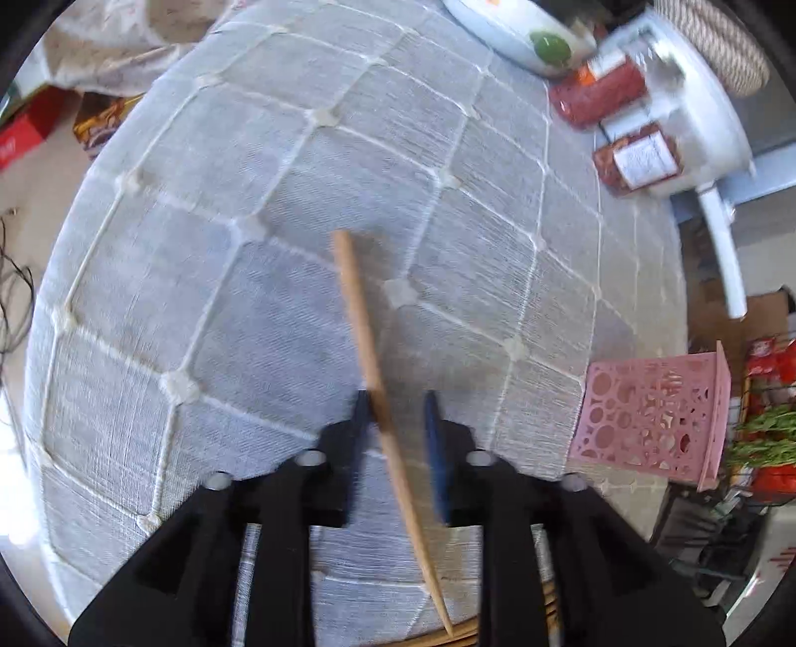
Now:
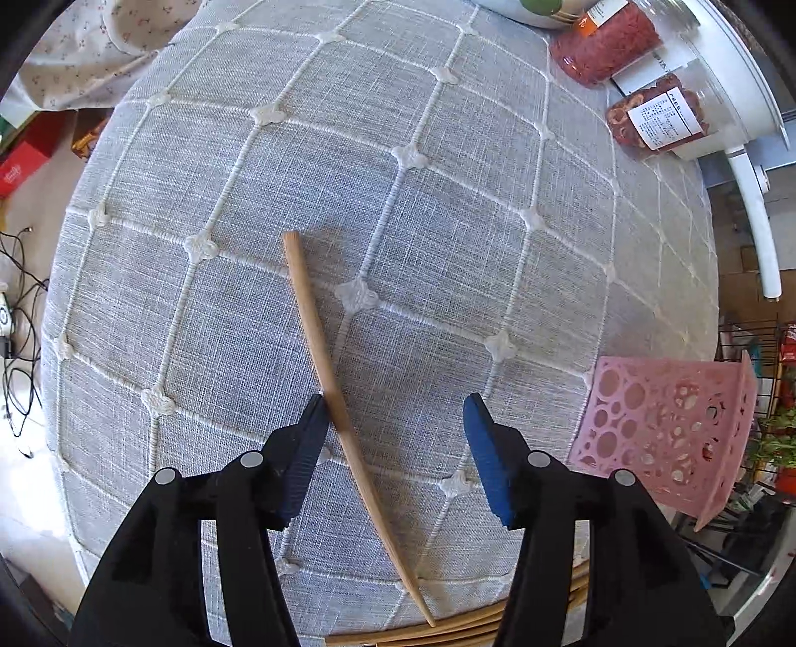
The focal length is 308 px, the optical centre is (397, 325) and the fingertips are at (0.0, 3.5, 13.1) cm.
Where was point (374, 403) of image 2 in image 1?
[412, 395]
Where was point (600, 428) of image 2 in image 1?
[596, 424]
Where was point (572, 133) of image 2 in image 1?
[566, 171]
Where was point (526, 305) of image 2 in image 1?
[534, 314]
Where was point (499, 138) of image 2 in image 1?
[512, 170]
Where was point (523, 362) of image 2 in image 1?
[533, 363]
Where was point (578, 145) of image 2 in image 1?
[571, 181]
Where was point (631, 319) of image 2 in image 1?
[614, 334]
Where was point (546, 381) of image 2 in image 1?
[551, 382]
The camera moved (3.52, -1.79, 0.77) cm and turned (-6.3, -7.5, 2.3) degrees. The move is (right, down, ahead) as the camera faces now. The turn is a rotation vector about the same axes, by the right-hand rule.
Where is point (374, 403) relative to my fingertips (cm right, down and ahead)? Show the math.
In image 1: (412, 395)
Lens distortion: small
Corrected for the turn = (412, 395) rotated by (6.3, 7.5, -2.3) degrees = (454, 359)
Parallax in x = 454 − 374 = 80 px
Pixels from centre = 454 − 397 = 57 px
Depth = (focal length × move right − pixels from centre × move ahead) / parallax = (308 × 3.52 − 57 × 0.77) / 80 = (1084.16 − 43.89) / 80 = 1040.27 / 80 = 13.0 cm
Right of the camera = (x − centre x) × depth / focal length = (374 − 397) × 13.0 / 308 = -1.0 cm
Down from the camera = (y − centre y) × depth / focal length = (403 − 325) × 13.0 / 308 = 3.3 cm
Offset = (right, down, depth) − fingertips = (-1.0, 3.3, 13.0) − (0.0, 3.5, 13.1) = (-1.0, -0.2, -0.1) cm
Between the fingers? yes
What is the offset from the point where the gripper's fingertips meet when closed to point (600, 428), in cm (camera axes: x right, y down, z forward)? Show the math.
In image 1: (596, 424)
Lens distortion: too large to triangulate
Depth ≈ 14.1 cm
Right of the camera ≈ 11.6 cm
Down from the camera ≈ 5.9 cm
Offset = (right, down, depth) − fingertips = (11.6, 5.9, 14.1) − (0.0, 3.5, 13.1) = (11.6, 2.4, 1.0) cm
Between the fingers? no
